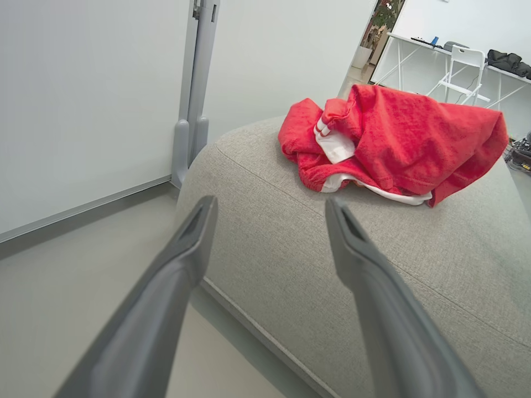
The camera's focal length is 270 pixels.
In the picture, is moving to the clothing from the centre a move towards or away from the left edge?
away from

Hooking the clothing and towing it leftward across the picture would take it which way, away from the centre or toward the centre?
toward the centre

